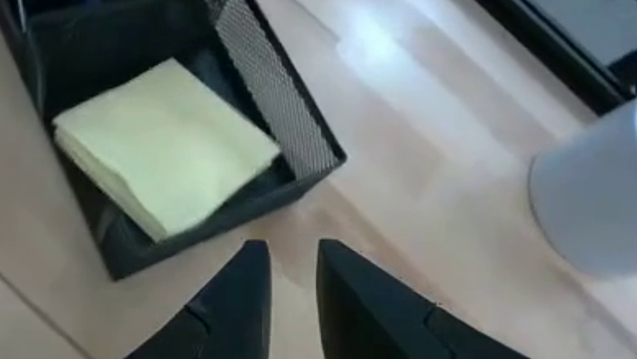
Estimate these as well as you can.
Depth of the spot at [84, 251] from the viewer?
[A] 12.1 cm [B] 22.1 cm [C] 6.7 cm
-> B
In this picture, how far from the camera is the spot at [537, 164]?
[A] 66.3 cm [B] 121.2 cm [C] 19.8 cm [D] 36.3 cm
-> D
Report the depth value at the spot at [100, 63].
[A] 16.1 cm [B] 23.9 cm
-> B
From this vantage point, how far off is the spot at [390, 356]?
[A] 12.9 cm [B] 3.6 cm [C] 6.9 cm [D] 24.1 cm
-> C
